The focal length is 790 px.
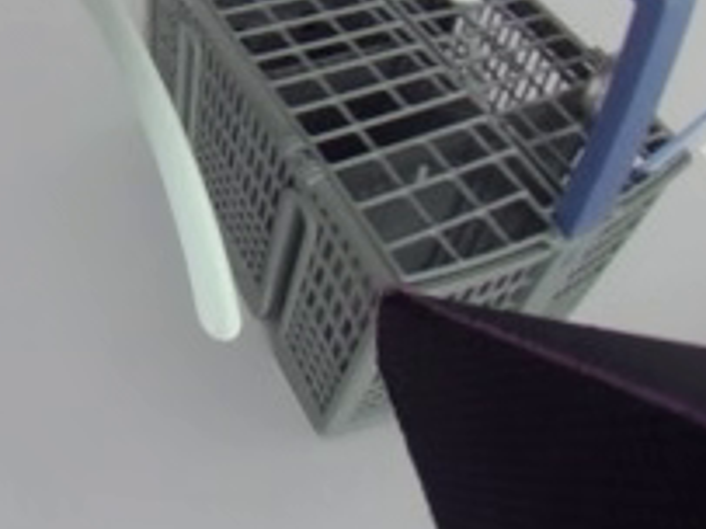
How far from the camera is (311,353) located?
1.020 ft

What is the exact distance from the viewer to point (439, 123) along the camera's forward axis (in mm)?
282

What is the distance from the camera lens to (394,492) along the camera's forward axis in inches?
12.61

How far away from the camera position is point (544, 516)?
0.239 feet

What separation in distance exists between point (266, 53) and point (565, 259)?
5.11 inches

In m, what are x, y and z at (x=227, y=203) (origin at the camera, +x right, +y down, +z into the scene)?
(-0.054, -0.026, 0.337)

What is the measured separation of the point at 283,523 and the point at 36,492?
97mm

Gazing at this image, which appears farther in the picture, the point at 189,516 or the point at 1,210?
the point at 1,210

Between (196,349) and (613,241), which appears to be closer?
(613,241)

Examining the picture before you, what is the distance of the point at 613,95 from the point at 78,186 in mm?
264

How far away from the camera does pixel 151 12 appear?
1.122ft

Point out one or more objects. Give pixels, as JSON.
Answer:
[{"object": "utensil", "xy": [144, 88]}]

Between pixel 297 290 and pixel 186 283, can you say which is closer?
pixel 297 290

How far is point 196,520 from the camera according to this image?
0.968 ft

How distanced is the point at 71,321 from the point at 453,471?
0.274 metres

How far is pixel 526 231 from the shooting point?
259 mm

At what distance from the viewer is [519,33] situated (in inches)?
12.60

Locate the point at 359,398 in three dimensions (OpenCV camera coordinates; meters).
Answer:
(0.004, 0.051, 0.299)
